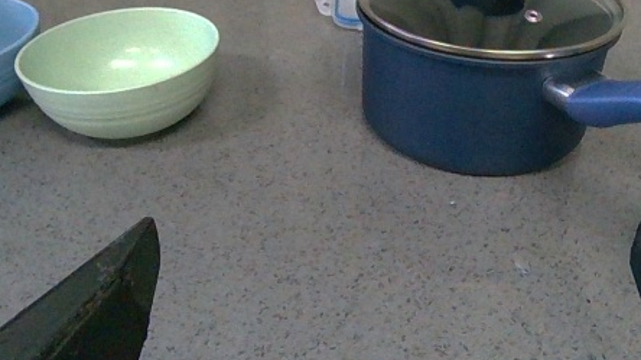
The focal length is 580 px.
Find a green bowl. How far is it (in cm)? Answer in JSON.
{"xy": [123, 73], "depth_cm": 44.9}
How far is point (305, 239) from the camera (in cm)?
31.3
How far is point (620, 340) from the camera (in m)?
0.257
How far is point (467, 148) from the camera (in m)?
0.346
